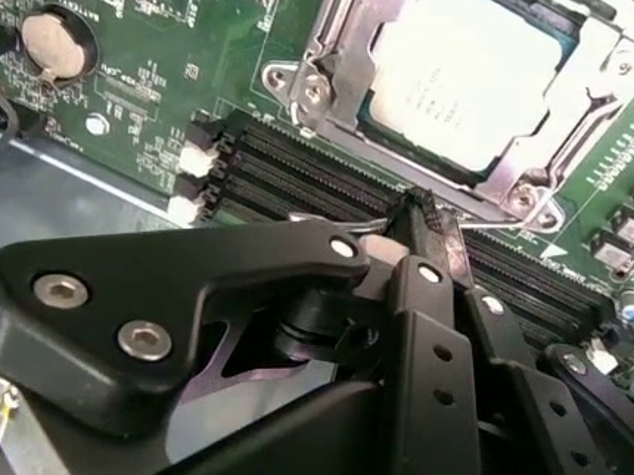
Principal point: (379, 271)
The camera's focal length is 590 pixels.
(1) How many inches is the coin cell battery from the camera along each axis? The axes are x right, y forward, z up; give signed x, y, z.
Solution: [-3.9, 7.0, 2.8]
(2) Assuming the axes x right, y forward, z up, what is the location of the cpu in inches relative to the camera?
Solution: [1.0, 6.1, 2.1]
